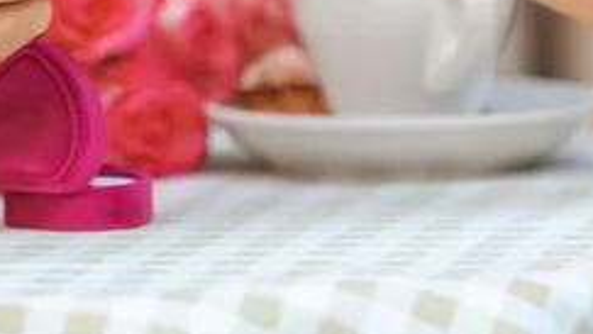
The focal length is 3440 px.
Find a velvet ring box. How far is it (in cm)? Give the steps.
Pixel: (52, 147)
Opposite edges: (3, 62), (103, 230)
Span in the image = √((103 − 3)² + (230 − 62)²) = 196 px
Actual span ≈ 6.9 cm
Depth = focal length × actual span ÷ span in the image = 3440 × 6.9 ÷ 196 = 121.1 cm
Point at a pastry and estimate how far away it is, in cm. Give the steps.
Pixel: (286, 101)
Opposite edges: (237, 98), (325, 101)
Span in the image = √((325 − 237)² + (101 − 98)²) = 88 px
Actual span ≈ 3.6 cm
Depth = focal length × actual span ÷ span in the image = 3440 × 3.6 ÷ 88 = 140.7 cm
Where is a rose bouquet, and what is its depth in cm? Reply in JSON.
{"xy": [130, 47], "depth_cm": 131.9}
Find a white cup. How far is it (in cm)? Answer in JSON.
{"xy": [396, 28], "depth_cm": 133.4}
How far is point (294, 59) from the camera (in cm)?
139.8
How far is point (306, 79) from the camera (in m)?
1.40
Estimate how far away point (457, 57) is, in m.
1.33
